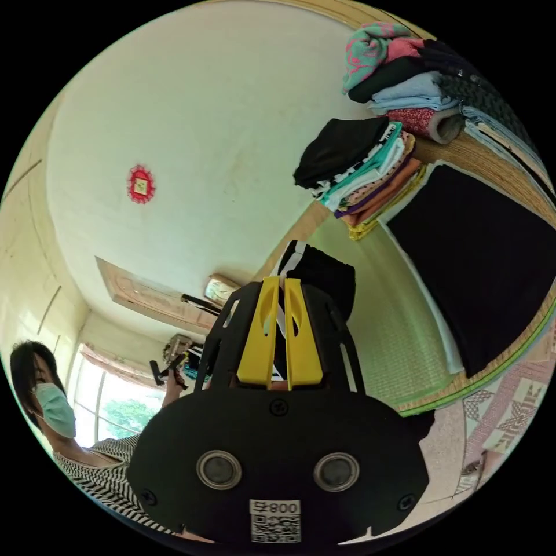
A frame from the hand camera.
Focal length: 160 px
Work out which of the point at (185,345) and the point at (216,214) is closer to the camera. the point at (216,214)
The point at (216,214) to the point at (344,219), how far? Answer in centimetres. 75.3 centimetres
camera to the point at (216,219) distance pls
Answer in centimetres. 89.2 centimetres
